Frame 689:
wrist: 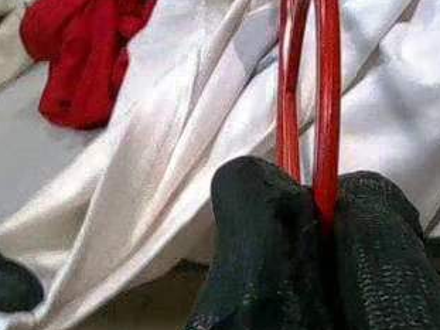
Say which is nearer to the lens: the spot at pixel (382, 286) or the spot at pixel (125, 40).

the spot at pixel (382, 286)

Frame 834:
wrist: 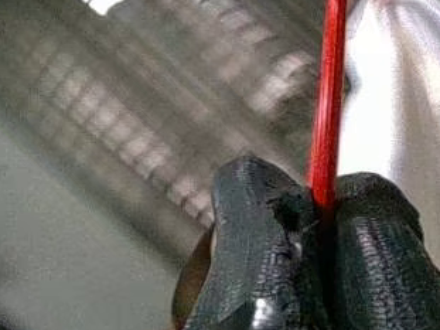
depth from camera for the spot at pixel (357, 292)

approximately 6.6 centimeters

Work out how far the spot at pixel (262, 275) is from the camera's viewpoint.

approximately 6.4 centimeters

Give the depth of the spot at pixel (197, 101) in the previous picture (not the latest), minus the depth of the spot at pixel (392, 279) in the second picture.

18.9 centimeters

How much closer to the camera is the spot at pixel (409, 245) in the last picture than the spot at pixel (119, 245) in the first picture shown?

16.8 centimeters

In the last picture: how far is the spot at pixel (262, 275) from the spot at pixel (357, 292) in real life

approximately 1.2 centimeters

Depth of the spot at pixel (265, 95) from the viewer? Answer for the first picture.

approximately 25.2 centimeters

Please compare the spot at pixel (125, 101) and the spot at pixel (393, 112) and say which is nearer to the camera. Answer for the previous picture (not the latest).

the spot at pixel (393, 112)

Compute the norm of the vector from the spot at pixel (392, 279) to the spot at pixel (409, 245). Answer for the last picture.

approximately 0.7 centimeters

